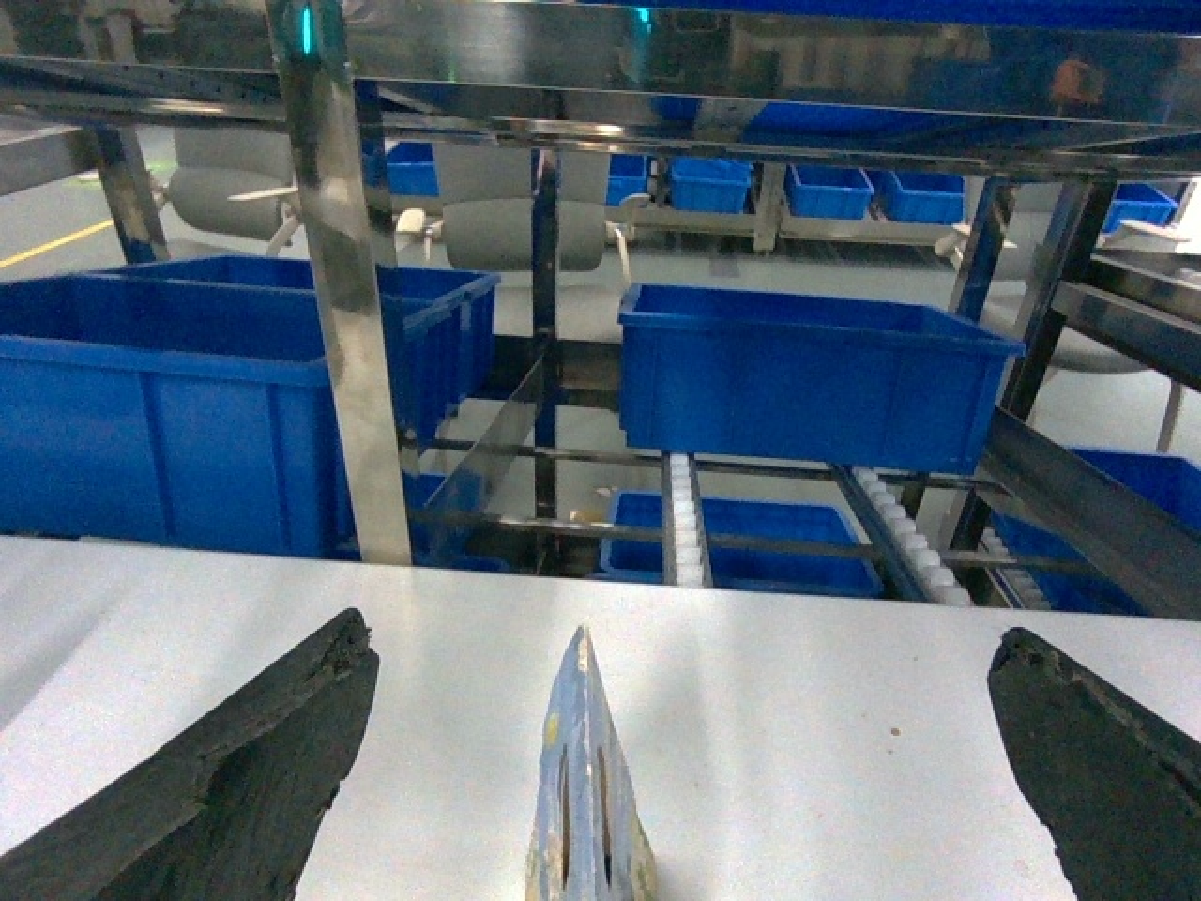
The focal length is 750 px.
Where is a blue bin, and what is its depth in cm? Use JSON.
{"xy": [882, 404], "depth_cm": 89.2}
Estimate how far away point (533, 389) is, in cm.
108.2
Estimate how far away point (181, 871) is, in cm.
6.2
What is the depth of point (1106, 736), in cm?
8.0
